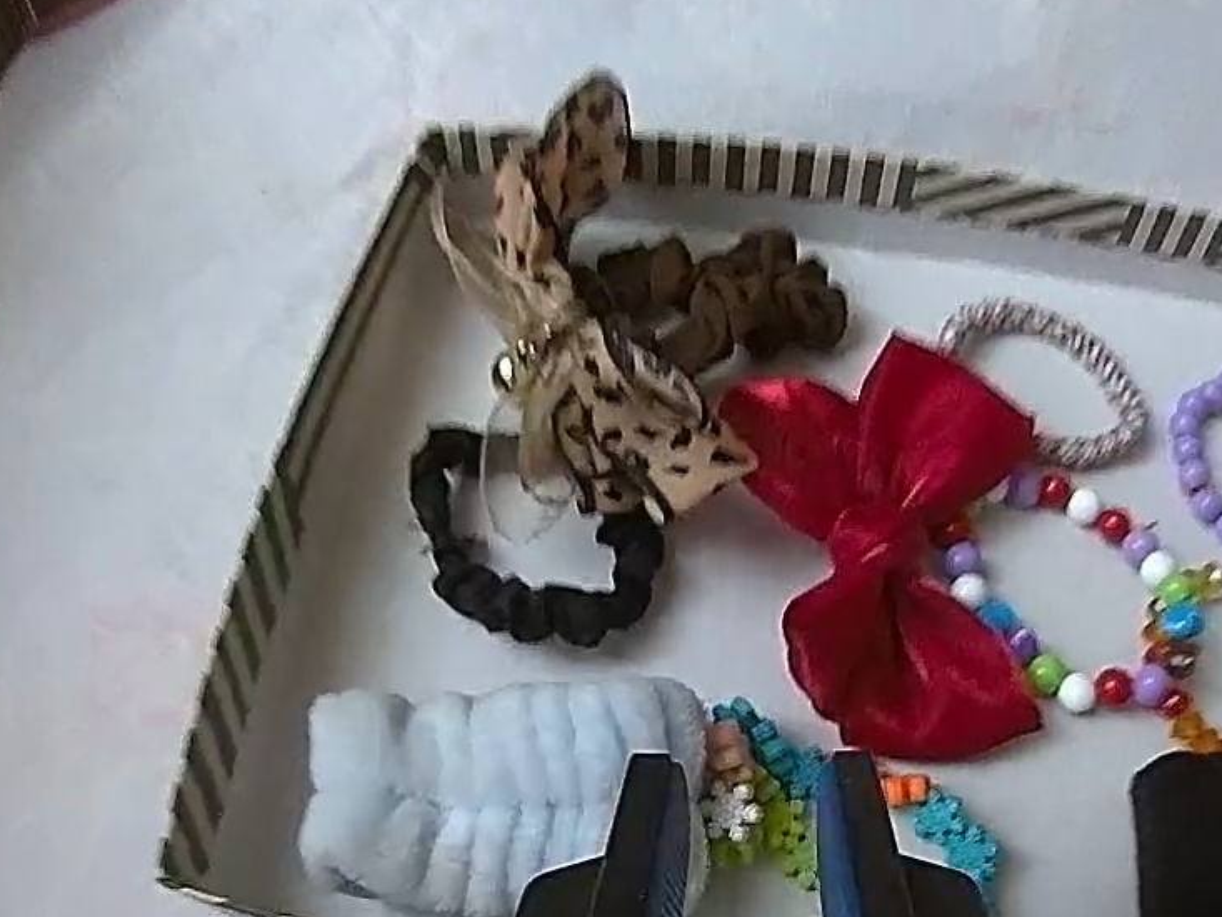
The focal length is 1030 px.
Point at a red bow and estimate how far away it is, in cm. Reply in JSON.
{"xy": [889, 654], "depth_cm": 23.2}
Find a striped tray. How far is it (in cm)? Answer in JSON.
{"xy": [1194, 292], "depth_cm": 31.0}
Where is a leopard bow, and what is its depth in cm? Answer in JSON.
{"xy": [621, 435], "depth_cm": 23.8}
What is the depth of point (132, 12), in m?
0.331
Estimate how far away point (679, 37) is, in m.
0.326
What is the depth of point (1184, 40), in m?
0.340
